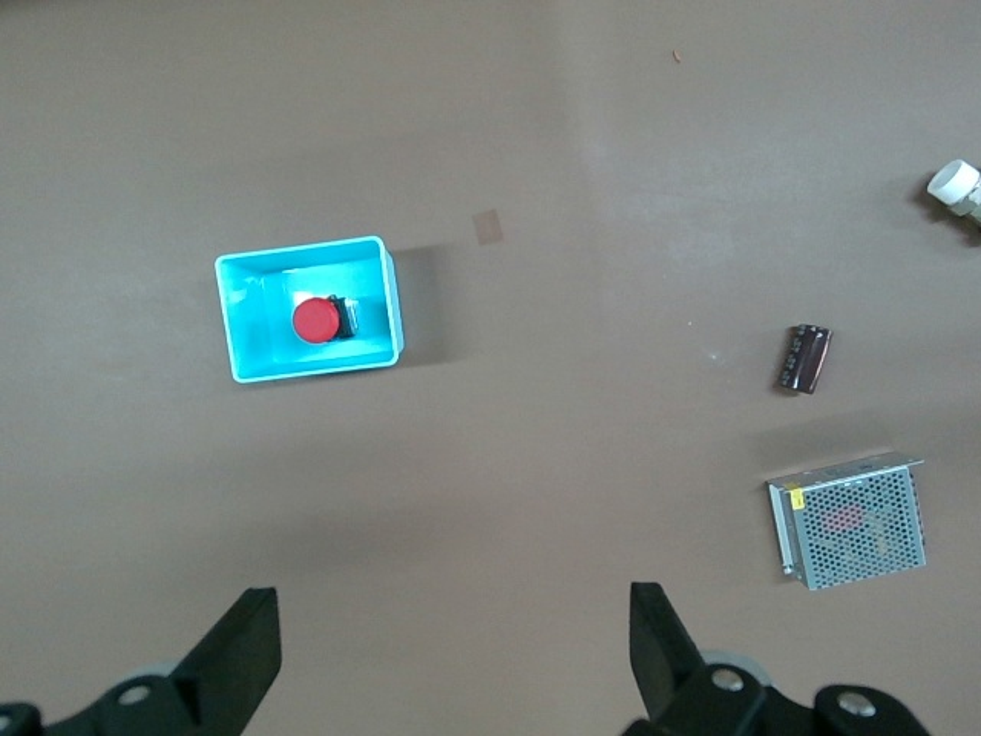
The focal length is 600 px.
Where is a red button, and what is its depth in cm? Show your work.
Location: (314, 318)
Opposite edges: (293, 320), (339, 320)
Apparent size = 339 - 293 = 46 px
Physical size: about 3.8 cm
Distance = focal length * physical size / apparent size = 600 * 3.8 / 46 = 49.6 cm
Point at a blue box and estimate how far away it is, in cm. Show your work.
Location: (264, 284)
Opposite edges: (223, 321), (397, 299)
Apparent size = sqrt((397 - 223)^2 + (321 - 299)^2) = 175 px
Physical size: about 15.1 cm
Distance = focal length * physical size / apparent size = 600 * 15.1 / 175 = 51.8 cm
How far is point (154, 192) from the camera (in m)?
0.565
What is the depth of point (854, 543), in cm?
55.2
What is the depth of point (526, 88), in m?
0.546
